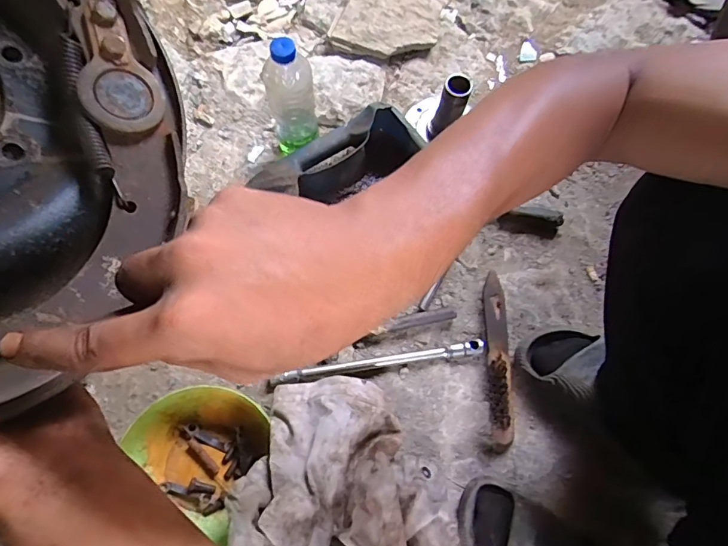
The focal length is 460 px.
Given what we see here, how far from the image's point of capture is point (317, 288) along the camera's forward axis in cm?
18.2

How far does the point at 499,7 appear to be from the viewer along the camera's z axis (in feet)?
2.75

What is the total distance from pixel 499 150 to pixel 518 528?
1.548 ft

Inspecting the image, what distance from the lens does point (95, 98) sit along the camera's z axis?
247 mm

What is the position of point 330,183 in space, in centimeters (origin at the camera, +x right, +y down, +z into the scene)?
(-5.4, -14.4, 73.1)

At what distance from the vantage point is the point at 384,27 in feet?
2.70

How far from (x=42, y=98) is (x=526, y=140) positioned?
10.92 inches

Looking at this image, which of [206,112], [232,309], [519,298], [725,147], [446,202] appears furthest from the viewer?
[206,112]

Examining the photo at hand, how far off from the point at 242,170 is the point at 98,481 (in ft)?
2.01

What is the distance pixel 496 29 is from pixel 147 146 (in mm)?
776

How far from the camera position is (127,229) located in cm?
25.7

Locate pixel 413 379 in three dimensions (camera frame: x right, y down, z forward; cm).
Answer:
(7.2, 15.2, 65.4)

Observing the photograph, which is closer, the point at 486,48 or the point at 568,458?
the point at 568,458

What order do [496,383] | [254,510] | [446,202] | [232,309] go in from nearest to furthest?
[232,309] → [446,202] → [254,510] → [496,383]

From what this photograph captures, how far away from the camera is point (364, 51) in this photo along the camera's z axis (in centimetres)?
82.1

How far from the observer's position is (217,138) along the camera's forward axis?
2.539 ft

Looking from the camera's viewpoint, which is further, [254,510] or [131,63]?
[254,510]

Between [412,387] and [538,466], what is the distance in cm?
19.4

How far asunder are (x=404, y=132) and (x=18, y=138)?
532mm

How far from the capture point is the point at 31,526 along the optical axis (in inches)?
7.93

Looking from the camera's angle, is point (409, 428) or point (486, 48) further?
point (486, 48)

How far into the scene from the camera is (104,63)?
0.827ft

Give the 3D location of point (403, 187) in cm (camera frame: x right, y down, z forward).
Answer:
(2.0, -4.2, 22.5)
